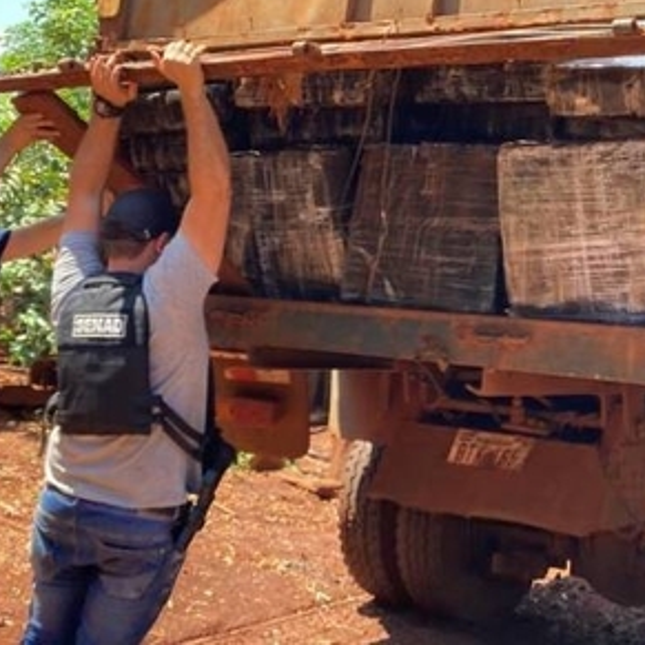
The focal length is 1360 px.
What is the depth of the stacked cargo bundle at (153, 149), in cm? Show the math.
Endpoints: (175, 89), (180, 208)
True span ≈ 39.0 cm
Apparent span = √((180 − 175)² + (208 − 89)²) = 119 px
Depth = focal length × true span / apparent span = 1360 × 39.0 / 119 = 445.7 cm
